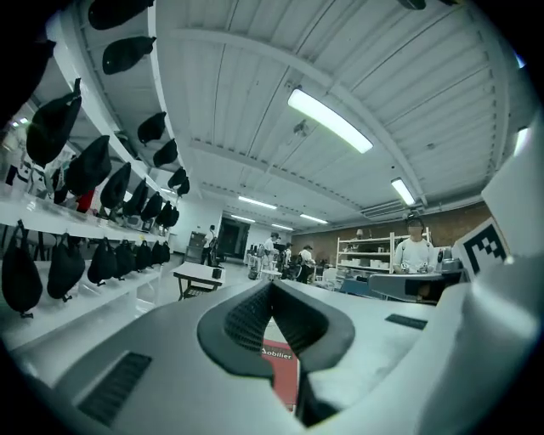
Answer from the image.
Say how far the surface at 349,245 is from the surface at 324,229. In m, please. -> I'd say 1.290 meters.
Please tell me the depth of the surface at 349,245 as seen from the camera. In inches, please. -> About 165.0 inches from the camera.
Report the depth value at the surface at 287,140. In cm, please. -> Maybe 179.5 centimeters.
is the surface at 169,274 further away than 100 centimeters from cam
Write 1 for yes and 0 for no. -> 1
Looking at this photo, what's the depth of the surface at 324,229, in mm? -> Approximately 5241 millimeters.
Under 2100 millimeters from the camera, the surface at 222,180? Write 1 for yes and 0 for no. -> 0
